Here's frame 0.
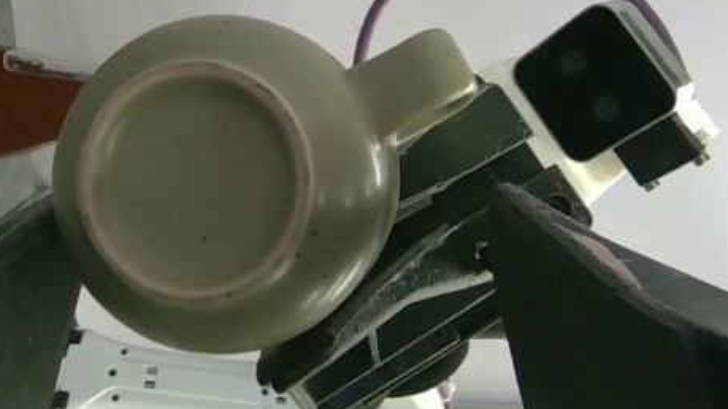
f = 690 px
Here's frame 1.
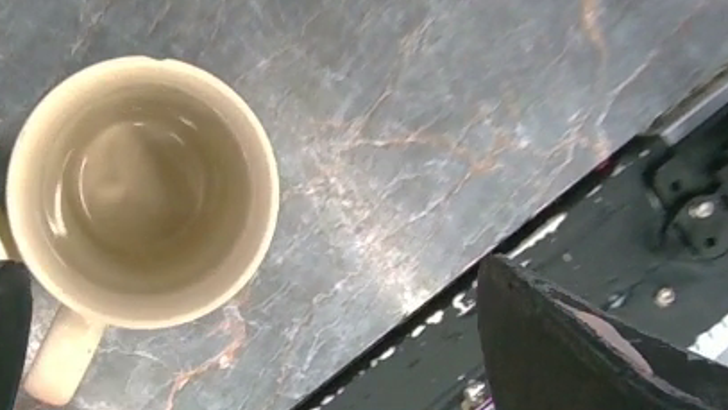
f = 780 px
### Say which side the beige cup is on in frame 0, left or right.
Left

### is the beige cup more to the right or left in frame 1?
Left

